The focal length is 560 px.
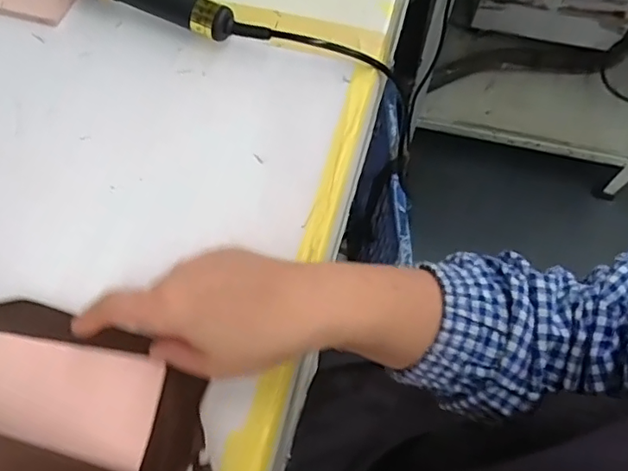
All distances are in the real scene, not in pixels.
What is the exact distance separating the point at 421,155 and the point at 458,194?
0.15 metres

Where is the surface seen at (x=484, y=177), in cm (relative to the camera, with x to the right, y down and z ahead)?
(39.8, -13.5, 135.1)

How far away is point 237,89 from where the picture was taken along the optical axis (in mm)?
490

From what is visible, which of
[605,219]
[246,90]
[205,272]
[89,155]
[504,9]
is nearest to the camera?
[205,272]

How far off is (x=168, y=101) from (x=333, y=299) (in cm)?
25.6

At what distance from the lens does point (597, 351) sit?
13.09 inches

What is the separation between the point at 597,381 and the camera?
331 millimetres

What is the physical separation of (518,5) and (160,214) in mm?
996

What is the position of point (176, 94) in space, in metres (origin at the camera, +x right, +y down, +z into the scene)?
(-0.118, -0.120, 0.479)

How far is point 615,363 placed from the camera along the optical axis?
0.32 metres

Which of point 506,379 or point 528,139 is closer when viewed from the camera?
point 506,379

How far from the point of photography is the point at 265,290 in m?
0.32

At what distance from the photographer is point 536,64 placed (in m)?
1.34

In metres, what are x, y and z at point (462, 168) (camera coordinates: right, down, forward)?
(0.346, -0.155, 1.343)

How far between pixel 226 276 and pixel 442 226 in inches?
47.42

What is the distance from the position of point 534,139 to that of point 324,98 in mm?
887

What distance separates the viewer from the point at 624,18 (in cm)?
115.3

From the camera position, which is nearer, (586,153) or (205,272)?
(205,272)

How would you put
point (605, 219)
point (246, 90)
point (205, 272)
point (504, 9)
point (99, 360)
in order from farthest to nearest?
point (605, 219)
point (504, 9)
point (246, 90)
point (99, 360)
point (205, 272)

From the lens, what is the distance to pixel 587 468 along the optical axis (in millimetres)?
251

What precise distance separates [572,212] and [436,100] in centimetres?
44.9

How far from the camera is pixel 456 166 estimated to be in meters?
1.34

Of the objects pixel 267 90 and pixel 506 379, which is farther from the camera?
pixel 267 90
